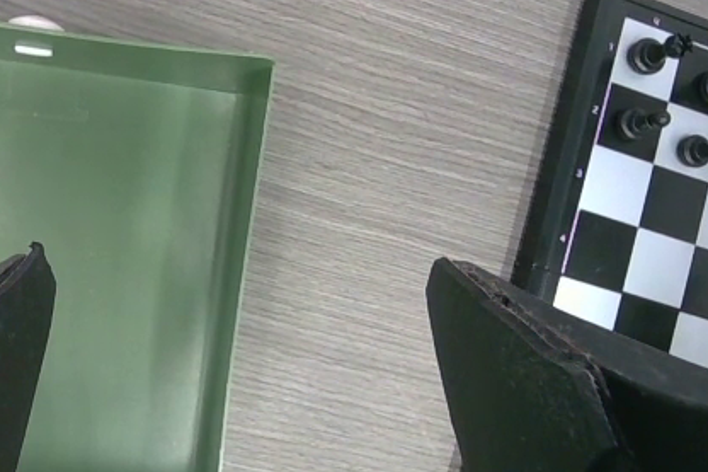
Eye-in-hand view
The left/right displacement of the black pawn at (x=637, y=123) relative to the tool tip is 18.5 centimetres to the right.
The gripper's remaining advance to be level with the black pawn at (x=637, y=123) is 14.5 centimetres.
